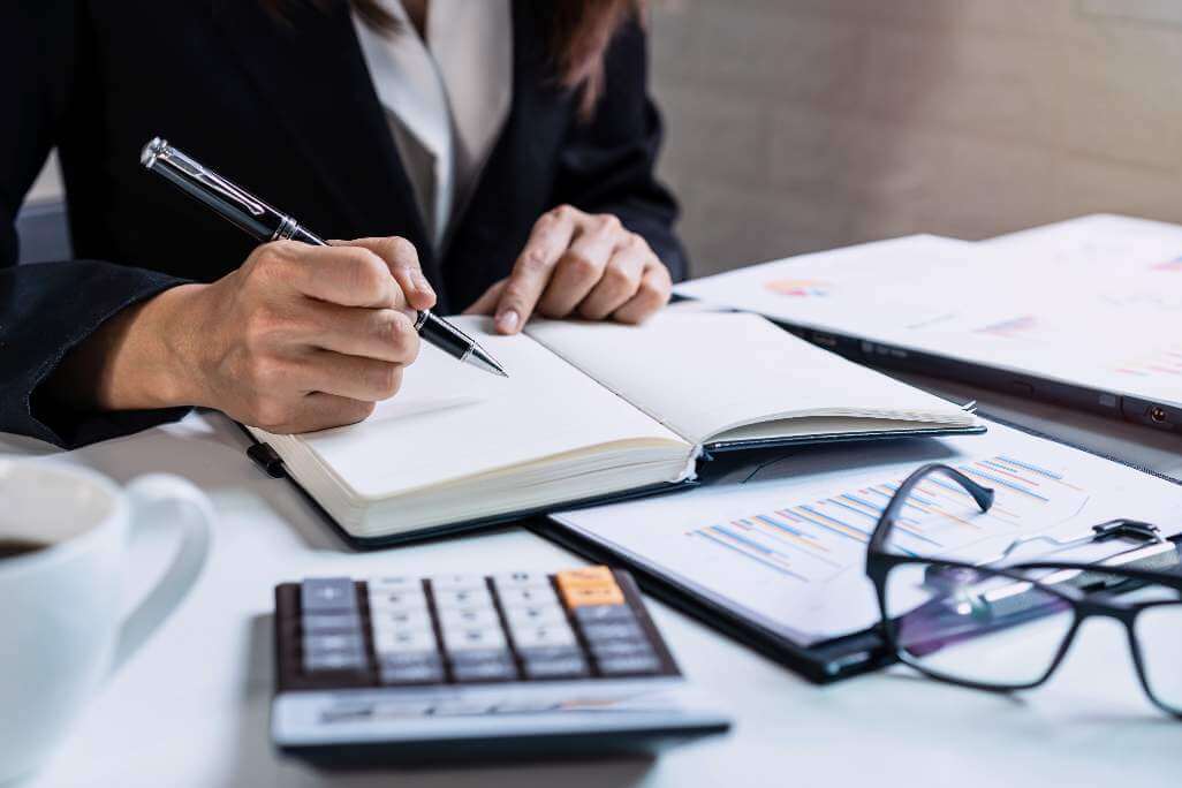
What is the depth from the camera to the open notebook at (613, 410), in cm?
71.3
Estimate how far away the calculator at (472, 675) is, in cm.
47.0
